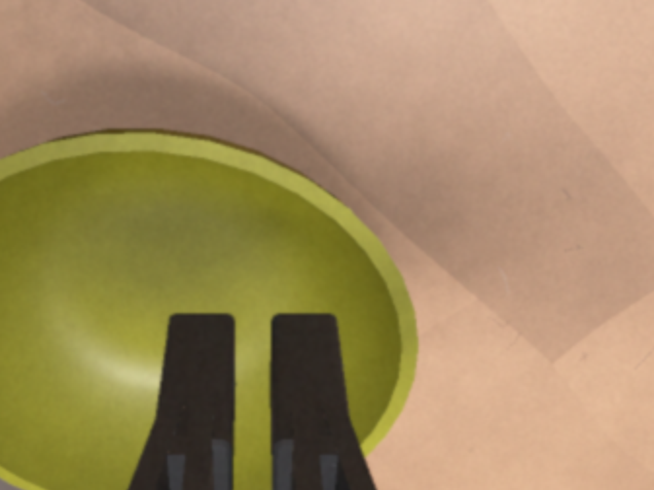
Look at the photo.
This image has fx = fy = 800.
Prompt: Give me the range from the camera to the bowl at 94,290. I need it in cm.
Response: 16.4 cm

Prompt: Who's closer to the camera, the spot at pixel 145,57 or the spot at pixel 569,261?
Response: the spot at pixel 145,57

Prompt: What is the distance between the camera and the spot at pixel 456,115? I need it in cm.
Response: 15.0 cm

Prompt: What is the distance between the bowl at 94,290 and the spot at pixel 573,335, measured point to point? I need it in cm.
Response: 10.7 cm

Prompt: Which one is more distant from the lens: the spot at pixel 6,203 or the spot at pixel 635,286?
Response: the spot at pixel 635,286

Prompt: Need depth of the spot at pixel 557,86 from the camera. I need it in cm.
Response: 14.8 cm

Prompt: Judging from the image, how far is the spot at pixel 456,115 from the spot at pixel 557,86? I need it in cm.
Response: 1.8 cm

Prompt: How far is the spot at pixel 569,261 located from the spot at pixel 635,286? I need it in cm.
Response: 1.7 cm

